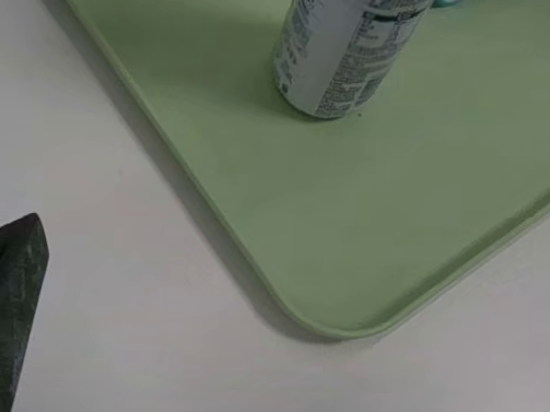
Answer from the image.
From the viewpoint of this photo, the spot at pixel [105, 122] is 310 mm away.
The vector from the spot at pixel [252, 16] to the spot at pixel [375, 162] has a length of 91 mm.
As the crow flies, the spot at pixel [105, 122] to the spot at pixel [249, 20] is 87 mm.
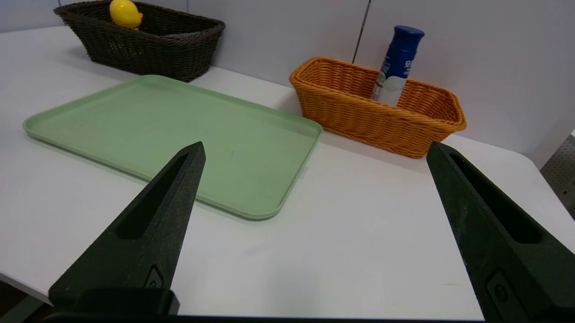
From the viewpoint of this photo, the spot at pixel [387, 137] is 489 mm away.
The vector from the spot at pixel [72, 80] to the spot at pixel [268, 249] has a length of 507 mm.
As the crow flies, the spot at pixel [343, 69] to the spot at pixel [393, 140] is 208 mm.
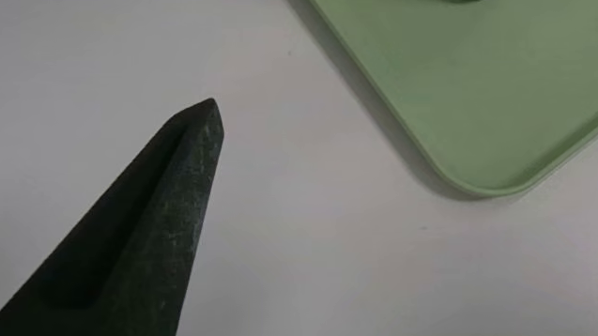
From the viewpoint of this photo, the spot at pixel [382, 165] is 283 mm away.
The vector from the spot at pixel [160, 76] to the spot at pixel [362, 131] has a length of 98 mm.
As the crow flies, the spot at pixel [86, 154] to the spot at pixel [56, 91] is 33 mm.
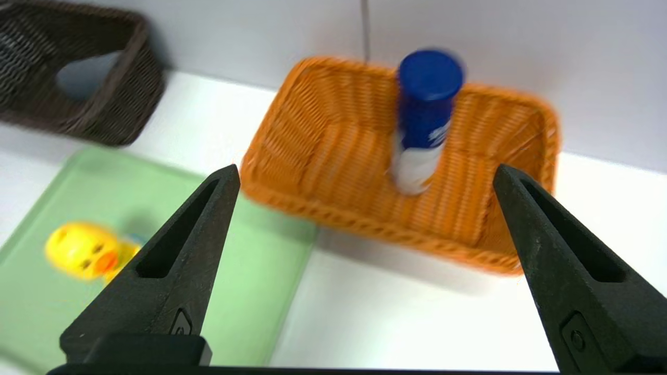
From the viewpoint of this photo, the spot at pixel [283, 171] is 396 mm away.
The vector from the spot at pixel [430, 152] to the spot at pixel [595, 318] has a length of 251 mm.
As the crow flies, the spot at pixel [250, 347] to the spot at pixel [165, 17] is 432 mm.
